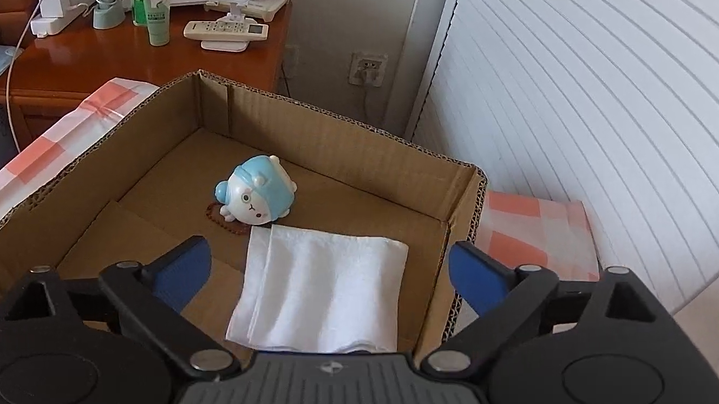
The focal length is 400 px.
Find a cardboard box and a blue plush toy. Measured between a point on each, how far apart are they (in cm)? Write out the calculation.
Cardboard box: at (135, 195), depth: about 28.6 cm
Blue plush toy: at (256, 195), depth: about 25.9 cm
Gap in the image plane: about 10.4 cm
Depth gap = 28.6 - 25.9 = 2.7 cm
Distance = sqrt(gap in the image plane^2 + depth gap^2) = sqrt(10.4^2 + 2.7^2) = 10.7 cm
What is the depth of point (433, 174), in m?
0.292
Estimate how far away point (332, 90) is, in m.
0.993
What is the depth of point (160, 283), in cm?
10.5
